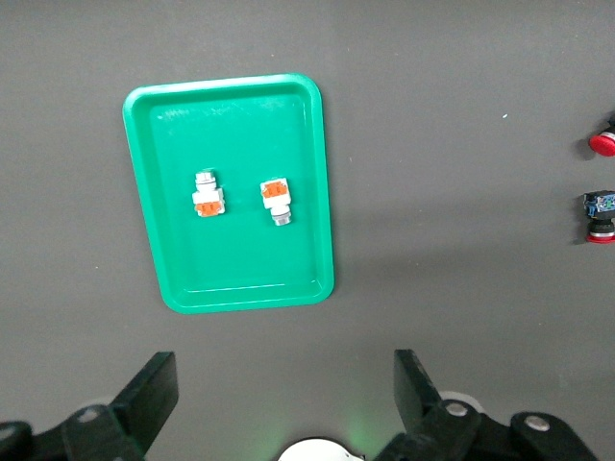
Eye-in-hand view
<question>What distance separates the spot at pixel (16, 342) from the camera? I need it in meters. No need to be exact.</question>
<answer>0.61 meters</answer>
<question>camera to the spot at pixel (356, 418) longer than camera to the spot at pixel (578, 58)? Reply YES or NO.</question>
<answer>YES</answer>
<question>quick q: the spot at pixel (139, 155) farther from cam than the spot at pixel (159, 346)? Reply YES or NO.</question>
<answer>NO</answer>
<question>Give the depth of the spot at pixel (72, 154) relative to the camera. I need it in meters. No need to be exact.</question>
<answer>0.53 meters</answer>
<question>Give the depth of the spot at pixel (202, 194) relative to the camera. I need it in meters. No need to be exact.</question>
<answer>0.52 meters</answer>
